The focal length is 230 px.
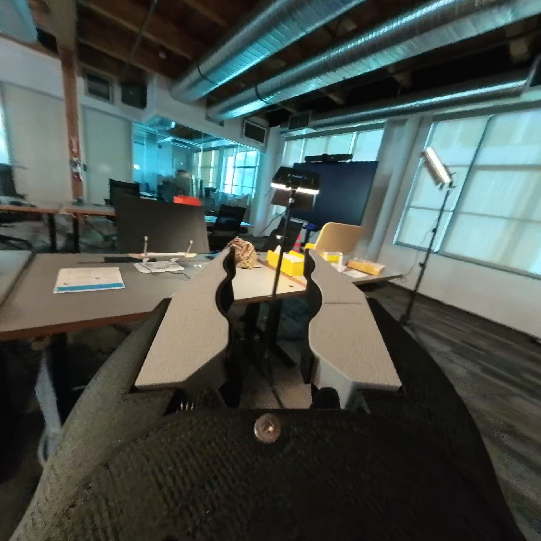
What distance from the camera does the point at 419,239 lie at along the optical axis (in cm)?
397.2

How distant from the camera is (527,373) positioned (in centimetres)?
213.9

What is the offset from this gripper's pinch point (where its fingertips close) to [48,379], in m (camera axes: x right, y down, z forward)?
(-0.713, 0.363, 0.574)

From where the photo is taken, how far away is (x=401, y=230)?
165.42 inches

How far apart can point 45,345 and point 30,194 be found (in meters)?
6.399

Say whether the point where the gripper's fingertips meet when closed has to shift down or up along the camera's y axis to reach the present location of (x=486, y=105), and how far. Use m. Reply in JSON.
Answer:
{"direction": "up", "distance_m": 1.989}

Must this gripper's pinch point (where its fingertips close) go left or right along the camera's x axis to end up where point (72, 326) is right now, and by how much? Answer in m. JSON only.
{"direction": "left", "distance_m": 0.608}

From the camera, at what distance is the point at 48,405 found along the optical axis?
0.772 m

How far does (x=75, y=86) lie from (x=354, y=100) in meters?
5.013

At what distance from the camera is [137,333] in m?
0.078

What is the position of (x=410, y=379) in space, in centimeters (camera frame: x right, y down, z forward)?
(3.9, 3.1, 6.4)

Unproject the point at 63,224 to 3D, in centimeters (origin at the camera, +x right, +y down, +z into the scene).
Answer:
(-272.2, -60.2, 298.6)

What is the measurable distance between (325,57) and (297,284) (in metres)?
2.910

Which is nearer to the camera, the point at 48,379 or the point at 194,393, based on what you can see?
the point at 194,393

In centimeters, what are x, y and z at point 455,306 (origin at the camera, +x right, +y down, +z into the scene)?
(290.1, 55.8, 355.5)

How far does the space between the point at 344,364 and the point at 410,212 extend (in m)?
4.831

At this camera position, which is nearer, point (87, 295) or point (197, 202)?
point (87, 295)

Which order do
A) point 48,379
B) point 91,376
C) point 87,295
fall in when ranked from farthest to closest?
point 91,376, point 87,295, point 48,379

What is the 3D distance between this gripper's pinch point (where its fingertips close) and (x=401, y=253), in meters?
4.690

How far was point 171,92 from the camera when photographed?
4.678m

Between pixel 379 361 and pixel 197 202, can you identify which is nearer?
pixel 379 361

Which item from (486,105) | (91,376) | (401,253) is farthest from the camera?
(401,253)

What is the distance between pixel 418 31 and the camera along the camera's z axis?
6.461ft

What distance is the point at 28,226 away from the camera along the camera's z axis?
137.72 inches

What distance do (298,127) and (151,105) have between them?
3.236m

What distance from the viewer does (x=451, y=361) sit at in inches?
82.88

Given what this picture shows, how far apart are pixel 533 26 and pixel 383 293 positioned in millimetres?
3175
